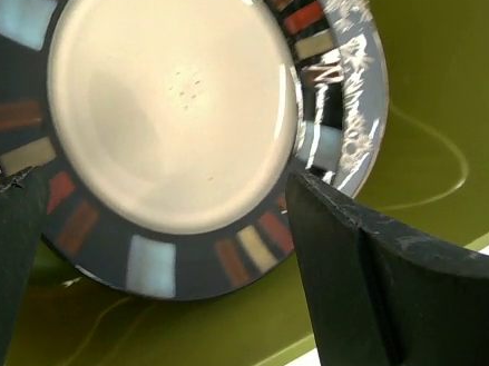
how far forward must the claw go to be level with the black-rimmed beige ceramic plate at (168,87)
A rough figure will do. The black-rimmed beige ceramic plate at (168,87) is 9 cm ahead.
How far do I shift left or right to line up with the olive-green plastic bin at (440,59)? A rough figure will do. Estimate: 21 cm right.
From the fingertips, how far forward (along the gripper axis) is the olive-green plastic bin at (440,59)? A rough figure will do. About 18 cm, forward only.
